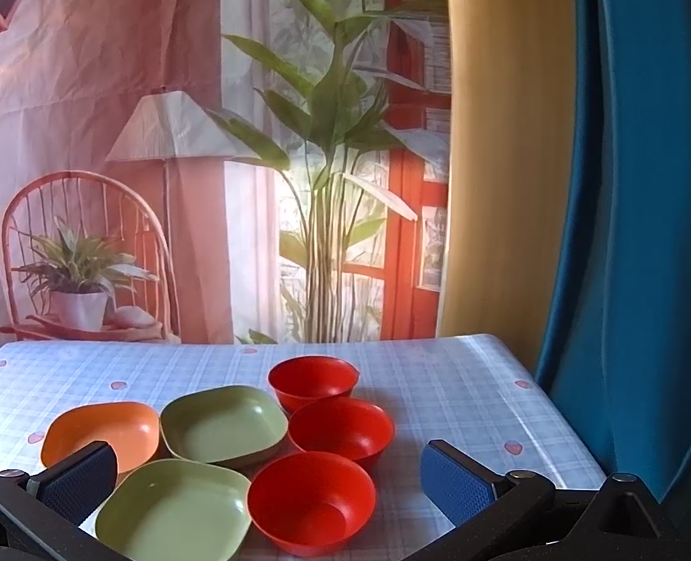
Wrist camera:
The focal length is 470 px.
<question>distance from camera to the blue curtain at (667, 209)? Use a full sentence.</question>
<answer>The distance between the lens and the blue curtain at (667, 209) is 15.8in.</answer>
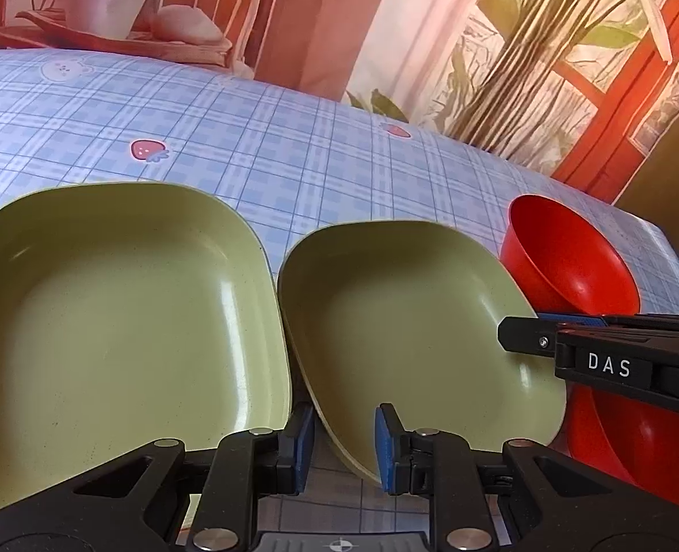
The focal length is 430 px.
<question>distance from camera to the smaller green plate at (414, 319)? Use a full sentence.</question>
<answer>The distance between the lens and the smaller green plate at (414, 319) is 8.6in.</answer>
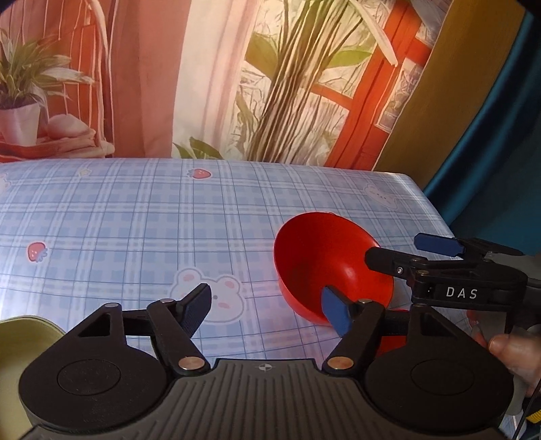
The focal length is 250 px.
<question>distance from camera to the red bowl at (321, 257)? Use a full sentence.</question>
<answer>The distance between the lens and the red bowl at (321, 257) is 9.4in.</answer>
